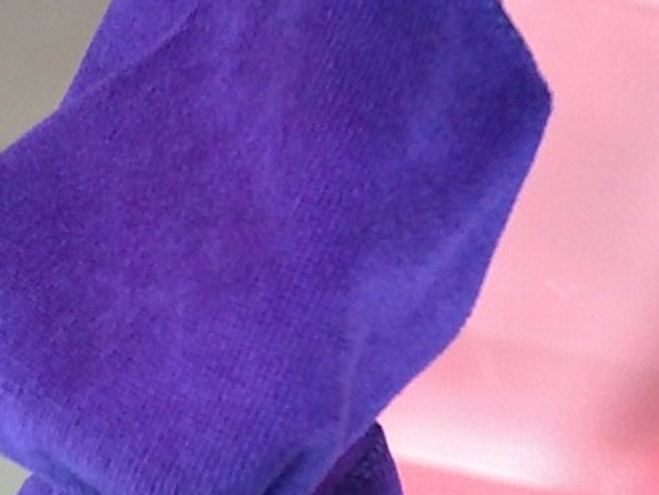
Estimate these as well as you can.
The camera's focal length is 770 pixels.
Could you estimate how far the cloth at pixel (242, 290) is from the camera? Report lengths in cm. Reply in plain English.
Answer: The camera is 12.8 cm from the cloth at pixel (242, 290).
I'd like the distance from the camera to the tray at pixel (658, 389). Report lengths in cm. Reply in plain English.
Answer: Depth: 46.5 cm.
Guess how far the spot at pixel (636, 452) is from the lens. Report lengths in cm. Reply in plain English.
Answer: Somewhere near 49.3 cm.
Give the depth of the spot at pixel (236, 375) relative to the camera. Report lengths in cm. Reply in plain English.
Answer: I'd say 12.6 cm.
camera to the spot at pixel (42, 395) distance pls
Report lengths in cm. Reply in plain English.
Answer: Estimated at 12.1 cm.
